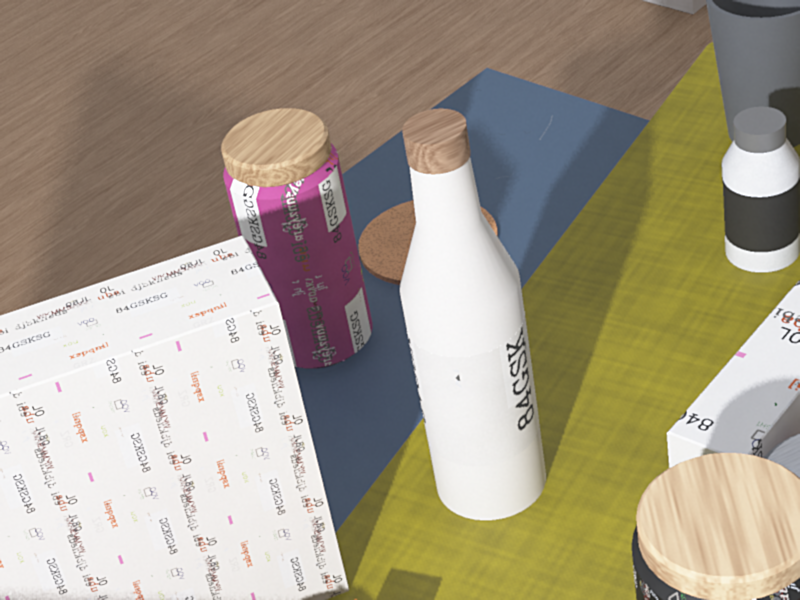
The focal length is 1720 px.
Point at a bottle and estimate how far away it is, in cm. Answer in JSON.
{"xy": [467, 333], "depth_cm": 84.0}
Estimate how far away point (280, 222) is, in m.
0.965
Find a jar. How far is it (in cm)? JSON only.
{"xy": [299, 231], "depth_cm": 97.0}
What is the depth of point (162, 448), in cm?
79.9
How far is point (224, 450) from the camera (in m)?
0.813
